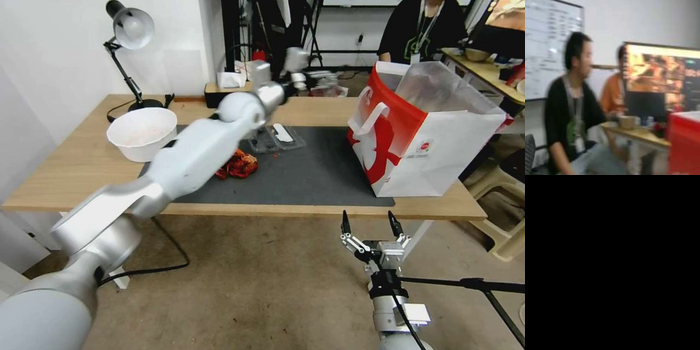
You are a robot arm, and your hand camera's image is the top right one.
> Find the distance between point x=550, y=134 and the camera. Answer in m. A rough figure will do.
1.59 m
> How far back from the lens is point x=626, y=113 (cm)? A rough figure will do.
142 cm
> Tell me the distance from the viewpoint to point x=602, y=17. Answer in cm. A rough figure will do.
323 cm
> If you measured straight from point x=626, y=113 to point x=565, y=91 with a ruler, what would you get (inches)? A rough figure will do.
20 in
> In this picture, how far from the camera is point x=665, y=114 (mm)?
1481 mm
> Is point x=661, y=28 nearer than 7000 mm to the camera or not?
yep
